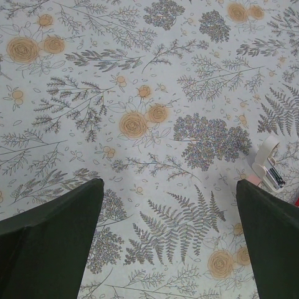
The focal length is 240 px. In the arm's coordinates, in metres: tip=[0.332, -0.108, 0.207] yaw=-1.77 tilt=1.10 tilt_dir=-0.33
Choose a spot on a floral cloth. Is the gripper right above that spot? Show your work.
Floral cloth: at (161, 81)
Where the gripper would land: (134, 194)
Gap right in the image ≈ 0.035 m
Gap up in the image ≈ 0.172 m
Image right, in the arm's axes = (cos(yaw), sin(yaw)) = (cos(-1.77), sin(-1.77)) = (-0.198, -0.980)
Image up, in the arm's axes = (-sin(yaw), cos(yaw)) = (0.980, -0.198)
Move = gap right × image right + gap up × image up = 0.035 × (-0.198, -0.980) + 0.172 × (0.980, -0.198) = (0.162, -0.068) m
Goal = tip + move = (0.332, -0.108) + (0.162, -0.068) = (0.494, -0.176) m
Distance to move = √(0.162² + (-0.068)²) = 0.176 m
Lined up (within 0.02 m)? 0.176 ≥ 0.02, so no
